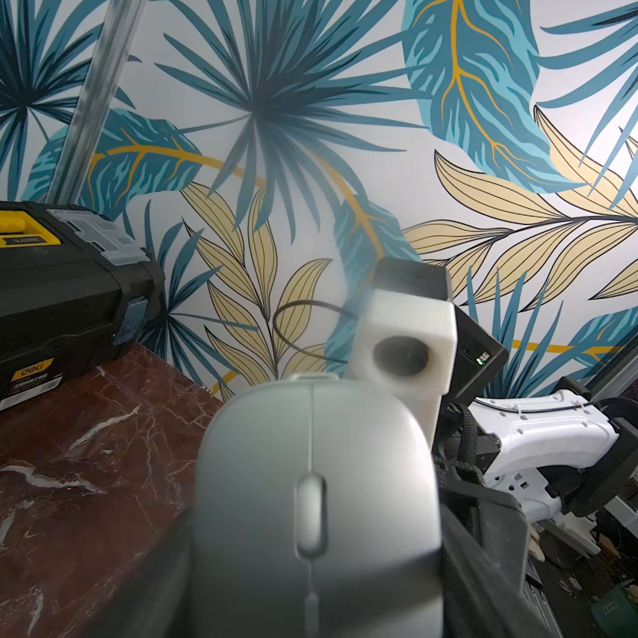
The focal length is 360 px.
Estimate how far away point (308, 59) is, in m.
0.580
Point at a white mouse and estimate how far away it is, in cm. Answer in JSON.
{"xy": [319, 528], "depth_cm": 7.3}
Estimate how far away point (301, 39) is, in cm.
57.4
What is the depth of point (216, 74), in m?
0.609
